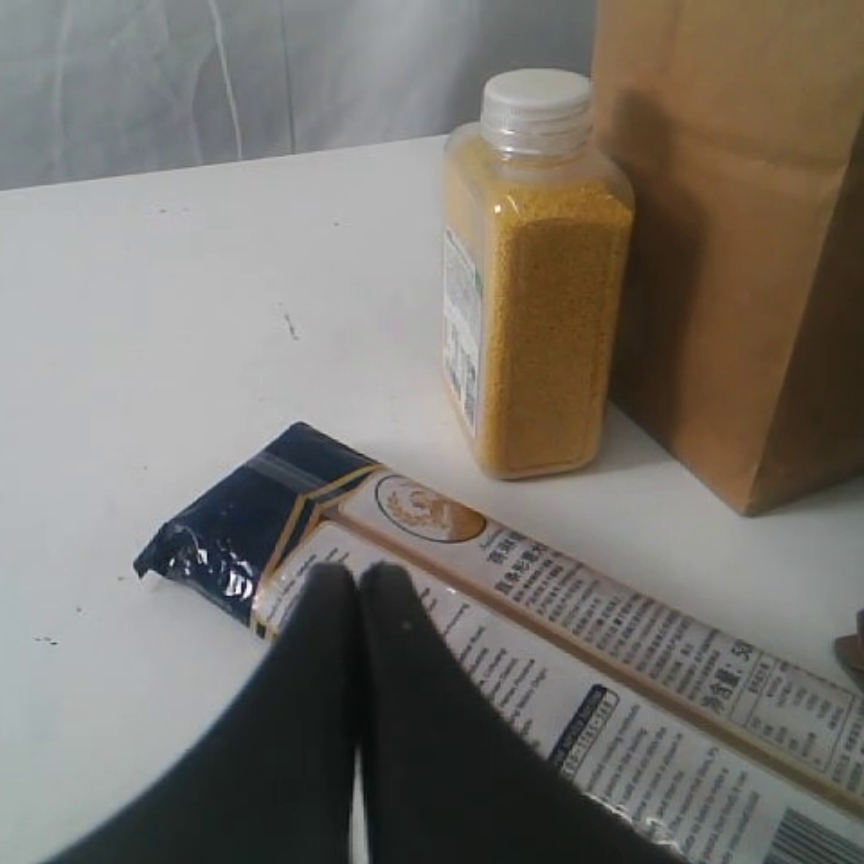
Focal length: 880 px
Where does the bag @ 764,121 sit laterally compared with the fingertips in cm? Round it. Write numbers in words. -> Thirteen centimetres to the right.
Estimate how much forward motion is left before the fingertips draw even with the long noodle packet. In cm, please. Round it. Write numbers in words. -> Nine centimetres.
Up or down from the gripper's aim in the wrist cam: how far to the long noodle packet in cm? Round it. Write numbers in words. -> Ten centimetres down.
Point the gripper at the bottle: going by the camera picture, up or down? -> Up.
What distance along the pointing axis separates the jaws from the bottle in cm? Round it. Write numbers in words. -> Twenty centimetres.
